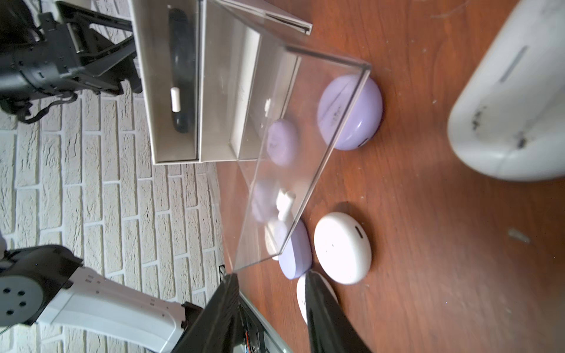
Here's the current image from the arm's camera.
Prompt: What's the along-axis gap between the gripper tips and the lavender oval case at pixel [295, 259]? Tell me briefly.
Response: About 0.072 m.

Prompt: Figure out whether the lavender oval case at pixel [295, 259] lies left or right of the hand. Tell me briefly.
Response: For the lavender oval case at pixel [295, 259], it's right.

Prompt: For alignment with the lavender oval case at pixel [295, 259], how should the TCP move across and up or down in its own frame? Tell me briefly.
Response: Shift 0.020 m to the right and 0.065 m down.

